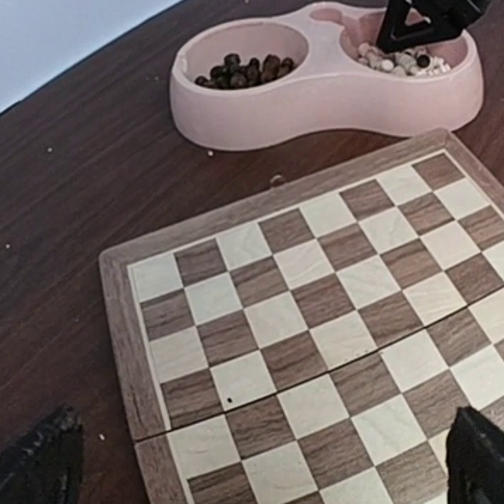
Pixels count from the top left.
From the current fingertip position, the pink double bowl at 331,93 is reached by moving 5 cm to the right, 0 cm up and 33 cm forward.
Right now, the board at 307,330 is 18 cm from the gripper tips.
